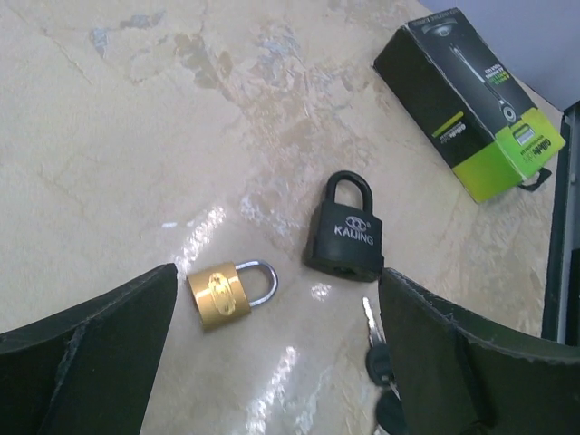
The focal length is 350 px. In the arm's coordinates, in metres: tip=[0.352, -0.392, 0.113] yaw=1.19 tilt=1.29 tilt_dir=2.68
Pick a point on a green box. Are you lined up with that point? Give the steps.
Green box: pixel (469, 106)
Spot straight below the gripper: (240, 313)
Offset right in the picture ≈ 0.187 m
Offset up in the picture ≈ 0.186 m
Picture right, in the arm's axes = (cos(yaw), sin(yaw)) = (cos(1.19), sin(1.19)) = (0.372, 0.928)
Picture up, in the arm's axes = (-sin(yaw), cos(yaw)) = (-0.928, 0.372)
Move = offset right × picture right + offset up × picture up = 0.187 × (0.372, 0.928) + 0.186 × (-0.928, 0.372) = (-0.103, 0.243) m
New position = tip + move = (0.352, -0.392) + (-0.103, 0.243) = (0.249, -0.149) m
Distance to move = √((-0.103)² + 0.243²) = 0.264 m
Lined up (within 0.02 m)? 0.264 ≥ 0.02, so no
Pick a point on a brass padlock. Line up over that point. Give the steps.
Brass padlock: pixel (222, 303)
Spot straight below the gripper: (240, 313)
Offset right in the picture ≈ -0.012 m
Offset up in the picture ≈ 0.005 m
Picture right, in the arm's axes = (cos(yaw), sin(yaw)) = (cos(1.19), sin(1.19)) = (0.372, 0.928)
Picture up, in the arm's axes = (-sin(yaw), cos(yaw)) = (-0.928, 0.372)
Move = offset right × picture right + offset up × picture up = -0.012 × (0.372, 0.928) + 0.005 × (-0.928, 0.372) = (-0.009, -0.009) m
New position = tip + move = (0.352, -0.392) + (-0.009, -0.009) = (0.343, -0.401) m
Distance to move = √((-0.009)² + (-0.009)²) = 0.013 m
Already lined up (within 0.02 m)? 0.013 < 0.02, so yes
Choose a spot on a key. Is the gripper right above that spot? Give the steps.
Key: pixel (377, 360)
Spot straight below the gripper: (240, 313)
Offset right in the picture ≈ 0.101 m
Offset up in the picture ≈ -0.025 m
Picture right, in the arm's axes = (cos(yaw), sin(yaw)) = (cos(1.19), sin(1.19)) = (0.372, 0.928)
Picture up, in the arm's axes = (-sin(yaw), cos(yaw)) = (-0.928, 0.372)
Move = offset right × picture right + offset up × picture up = 0.101 × (0.372, 0.928) + (-0.025) × (-0.928, 0.372) = (0.061, 0.084) m
New position = tip + move = (0.352, -0.392) + (0.061, 0.084) = (0.413, -0.308) m
Distance to move = √(0.061² + 0.084²) = 0.104 m
Lined up (within 0.02 m)? 0.104 ≥ 0.02, so no
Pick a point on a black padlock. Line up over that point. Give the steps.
Black padlock: pixel (345, 237)
Spot straight below the gripper: (240, 313)
Offset right in the picture ≈ 0.069 m
Offset up in the picture ≈ 0.054 m
Picture right, in the arm's axes = (cos(yaw), sin(yaw)) = (cos(1.19), sin(1.19)) = (0.372, 0.928)
Picture up, in the arm's axes = (-sin(yaw), cos(yaw)) = (-0.928, 0.372)
Move = offset right × picture right + offset up × picture up = 0.069 × (0.372, 0.928) + 0.054 × (-0.928, 0.372) = (-0.024, 0.084) m
New position = tip + move = (0.352, -0.392) + (-0.024, 0.084) = (0.328, -0.308) m
Distance to move = √((-0.024)² + 0.084²) = 0.087 m
Already lined up (within 0.02 m)? 0.087 ≥ 0.02, so no
